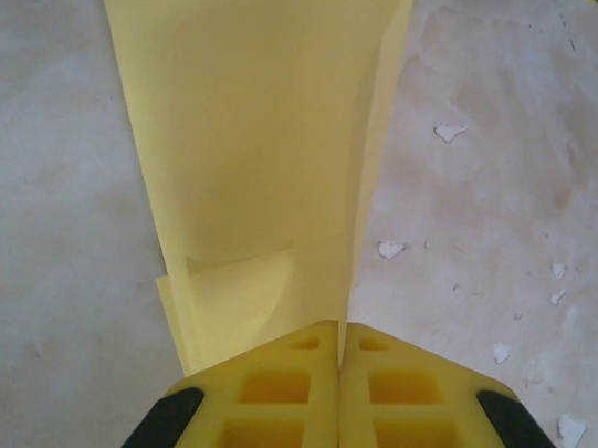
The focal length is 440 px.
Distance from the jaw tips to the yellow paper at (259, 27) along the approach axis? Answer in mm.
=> Around 66 mm forward.
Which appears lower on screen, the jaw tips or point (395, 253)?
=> The jaw tips are lower in the picture.
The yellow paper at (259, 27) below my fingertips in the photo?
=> No.
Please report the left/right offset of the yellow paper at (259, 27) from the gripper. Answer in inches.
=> Maybe 0.9 in left.
